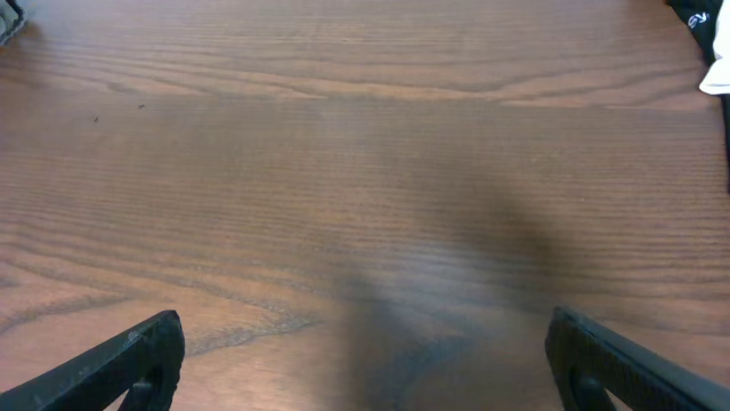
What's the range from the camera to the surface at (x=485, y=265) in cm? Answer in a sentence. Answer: The depth of the surface at (x=485, y=265) is 21.3 cm.
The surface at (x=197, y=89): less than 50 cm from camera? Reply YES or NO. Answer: YES
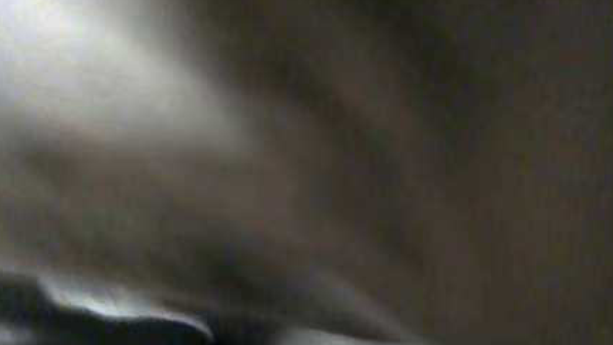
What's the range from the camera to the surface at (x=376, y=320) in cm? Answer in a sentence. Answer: The depth of the surface at (x=376, y=320) is 8.6 cm.
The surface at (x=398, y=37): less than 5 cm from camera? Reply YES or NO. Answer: NO
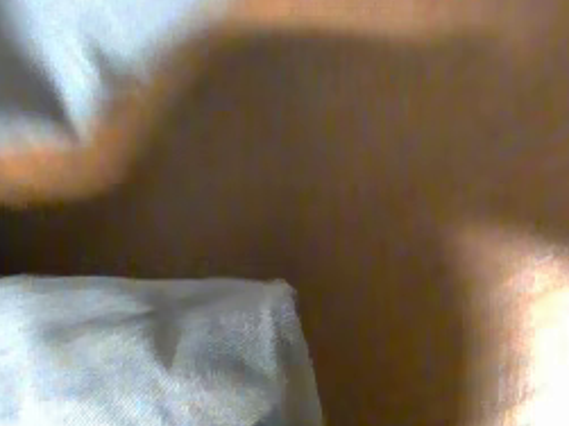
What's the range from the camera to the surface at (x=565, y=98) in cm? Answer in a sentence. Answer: The depth of the surface at (x=565, y=98) is 12.2 cm.
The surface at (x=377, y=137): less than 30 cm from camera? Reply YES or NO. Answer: YES
